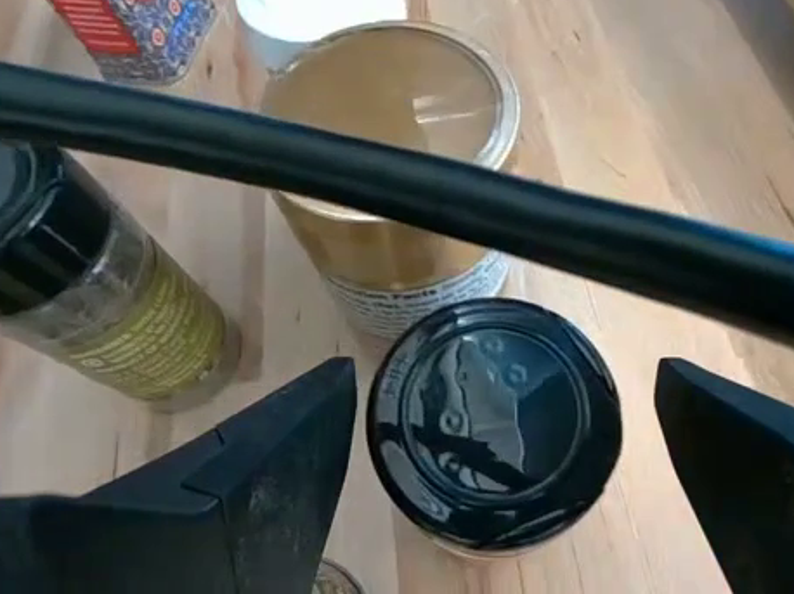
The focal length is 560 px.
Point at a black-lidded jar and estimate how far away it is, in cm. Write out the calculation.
Position in the image: (494, 416)
Endpoints: (380, 481), (607, 368)
Apparent size = √((607 - 380)² + (481 - 368)²) = 254 px
True size ≈ 4.3 cm
Depth = focal length × true size / apparent size = 560 × 4.3 / 254 = 9.5 cm
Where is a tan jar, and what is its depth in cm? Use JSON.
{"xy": [359, 99], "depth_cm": 12.4}
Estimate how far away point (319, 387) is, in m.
0.090
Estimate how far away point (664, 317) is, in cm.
21.2
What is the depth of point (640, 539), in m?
0.177
